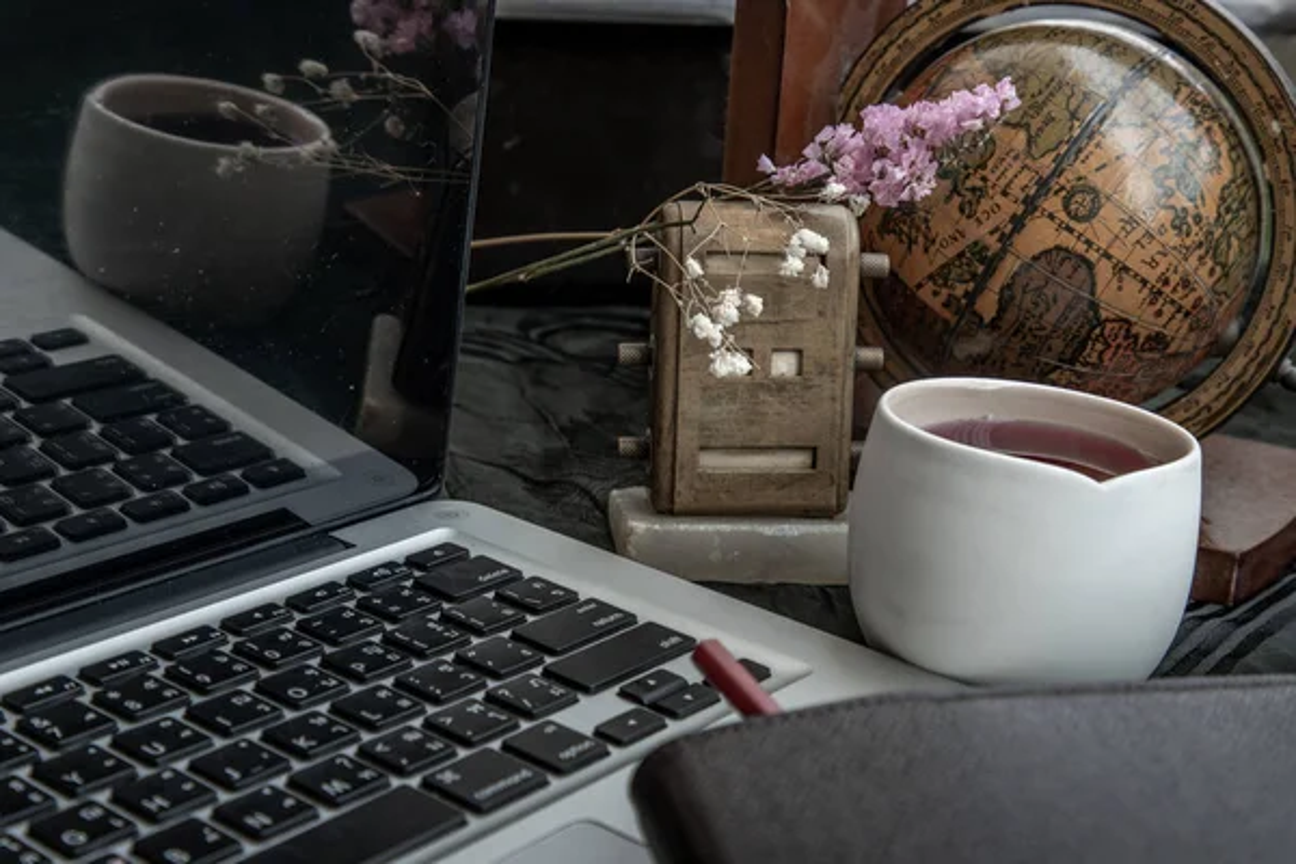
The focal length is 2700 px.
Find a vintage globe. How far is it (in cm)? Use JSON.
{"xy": [1076, 221], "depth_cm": 84.6}
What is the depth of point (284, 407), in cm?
77.5
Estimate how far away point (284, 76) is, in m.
0.73
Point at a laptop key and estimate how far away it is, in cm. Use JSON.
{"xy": [621, 657], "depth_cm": 71.2}
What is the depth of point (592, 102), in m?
1.07
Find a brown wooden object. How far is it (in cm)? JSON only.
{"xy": [783, 387], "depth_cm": 82.7}
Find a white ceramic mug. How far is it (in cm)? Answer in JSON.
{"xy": [1022, 538], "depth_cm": 71.4}
